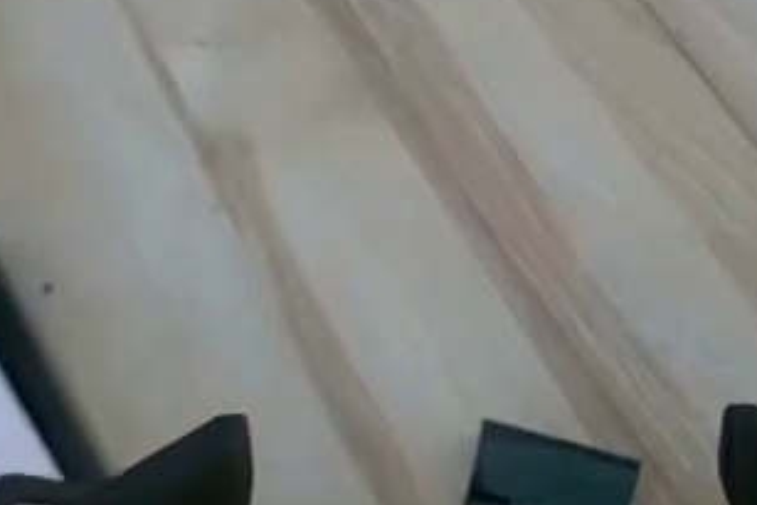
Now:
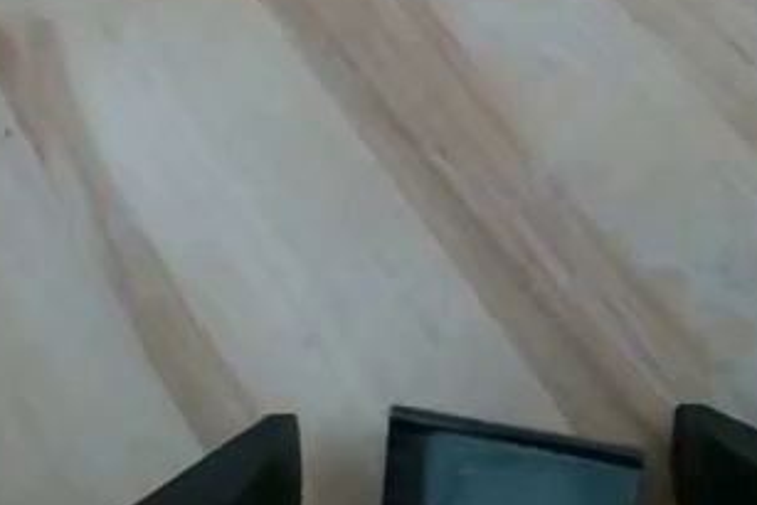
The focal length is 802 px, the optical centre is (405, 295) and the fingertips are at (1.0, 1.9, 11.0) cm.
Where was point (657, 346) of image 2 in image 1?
[652, 394]
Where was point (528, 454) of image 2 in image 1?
[567, 456]
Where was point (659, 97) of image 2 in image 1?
[664, 228]
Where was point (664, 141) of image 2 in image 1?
[666, 258]
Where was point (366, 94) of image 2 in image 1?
[466, 206]
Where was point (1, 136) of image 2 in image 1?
[209, 214]
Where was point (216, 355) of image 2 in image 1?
[354, 374]
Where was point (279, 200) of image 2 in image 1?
[403, 273]
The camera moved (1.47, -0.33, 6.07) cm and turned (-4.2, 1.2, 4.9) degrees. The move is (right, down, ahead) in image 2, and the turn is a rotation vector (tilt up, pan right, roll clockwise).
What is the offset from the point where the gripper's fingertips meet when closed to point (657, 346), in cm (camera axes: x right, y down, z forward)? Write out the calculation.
In image 1: (652, 394)
Lens distortion: small
Without the rotation = (652, 394) rotated by (4.2, -1.2, -4.9) degrees = (637, 314)
Disparity in y = 314 − 346 = -32 px
Pixels from centre = 314 − 295 = 19 px
Depth = (focal length × move down − pixels from centre × move ahead) ÷ disparity = (802 × (-0.33) − 19 × 6.07) ÷ (-32) = (-264.66 − 115.33) ÷ (-32) = -379.99 ÷ (-32) = 11.9 cm
Right of the camera = (x − centre x) × depth ÷ focal length = (657 − 405) × 11.9 ÷ 802 = 3.7 cm
Down from the camera = (y − centre y) × depth ÷ focal length = (346 − 295) × 11.9 ÷ 802 = 0.8 cm
From the fingertips = (right, down, depth) − fingertips = (3.7, 0.8, 11.9) − (1.0, 1.9, 11.0) = (2.7, -1.1, 0.9) cm
Is that point where the fingertips would close? maybe
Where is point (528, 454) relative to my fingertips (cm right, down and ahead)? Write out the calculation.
In image 1: (567, 456)
Lens distortion: small
Without the rotation = (567, 456) rotated by (4.2, -1.2, -4.9) degrees = (558, 382)
Disparity in y = 382 − 454 = -72 px
Pixels from centre = 382 − 295 = 87 px
Depth = (focal length × move down − pixels from centre × move ahead) ÷ disparity = (802 × (-0.33) − 87 × 6.07) ÷ (-72) = (-264.66 − 528.09) ÷ (-72) = -792.75 ÷ (-72) = 11.0 cm
Right of the camera = (x − centre x) × depth ÷ focal length = (528 − 405) × 11.0 ÷ 802 = 1.7 cm
Down from the camera = (y − centre y) × depth ÷ focal length = (454 − 295) × 11.0 ÷ 802 = 2.2 cm
From the fingertips = (right, down, depth) − fingertips = (1.7, 2.2, 11.0) − (1.0, 1.9, 11.0) = (0.7, 0.3, 0.0) cm
Is that point where the fingertips would close? yes
